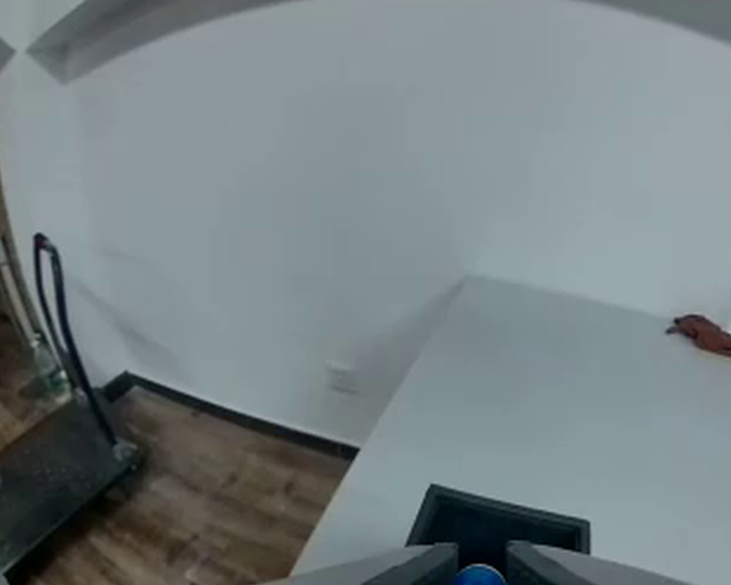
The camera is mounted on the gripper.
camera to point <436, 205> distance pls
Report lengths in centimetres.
I'd say 69.5 cm.
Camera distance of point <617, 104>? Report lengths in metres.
That's 0.491 m.
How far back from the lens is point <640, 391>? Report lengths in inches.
Close to 13.8 in.
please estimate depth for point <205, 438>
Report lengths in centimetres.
The depth is 115.9 cm.
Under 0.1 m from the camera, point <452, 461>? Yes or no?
no
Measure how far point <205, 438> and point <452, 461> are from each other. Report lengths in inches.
Looks like 44.7 in.
